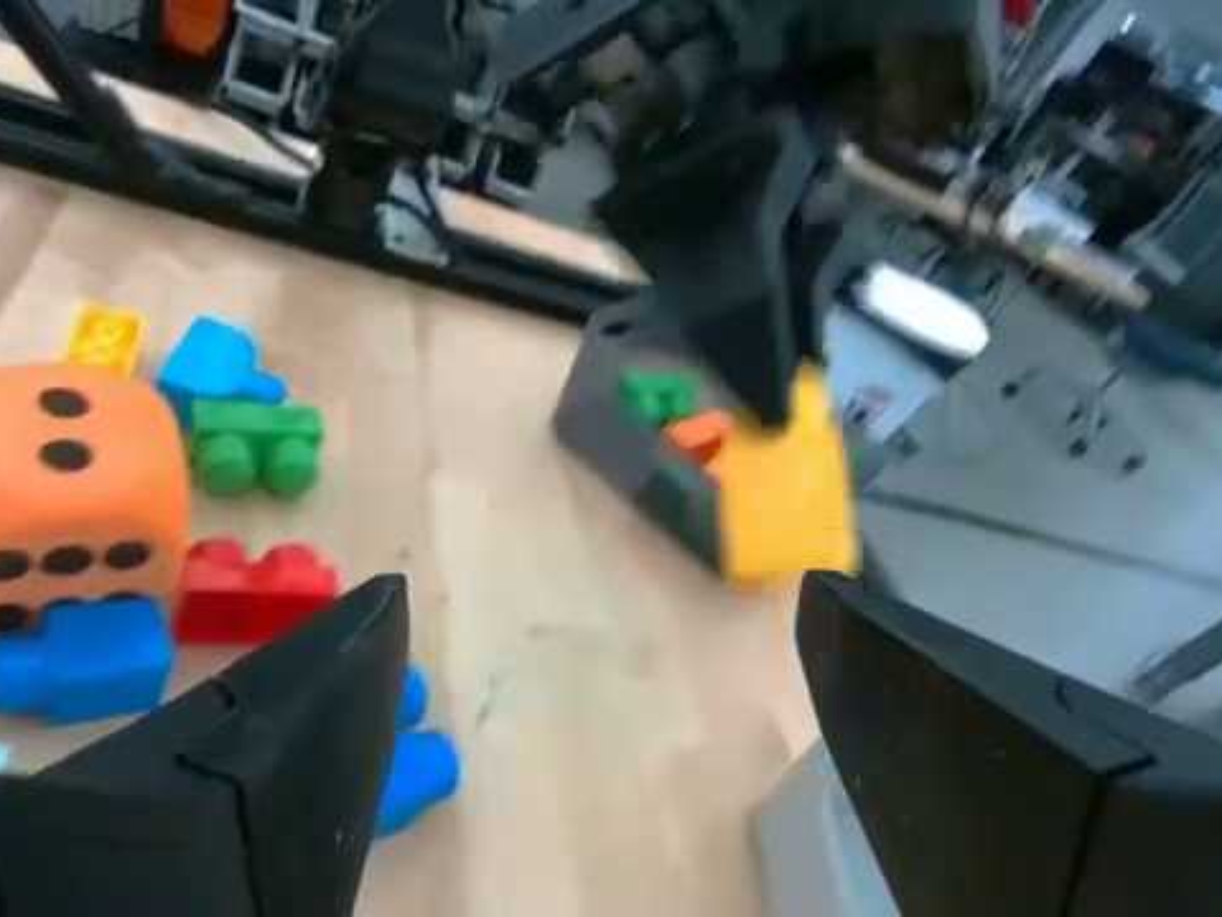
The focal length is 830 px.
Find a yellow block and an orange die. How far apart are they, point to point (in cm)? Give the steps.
Yellow block: pixel (785, 513), depth ≈ 23.9 cm
Orange die: pixel (54, 441), depth ≈ 28.2 cm
Offset across the image ≈ 23.9 cm
Depth offset = 28.2 - 23.9 = 4.3 cm
Distance = √(offset across the image² + depth offset²) = √(23.9² + 4.3²) = 24.3 cm
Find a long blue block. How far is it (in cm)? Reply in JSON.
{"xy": [207, 370], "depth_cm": 41.4}
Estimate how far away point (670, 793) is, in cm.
38.1
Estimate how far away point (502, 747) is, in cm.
36.3
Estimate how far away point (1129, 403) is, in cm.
447.1
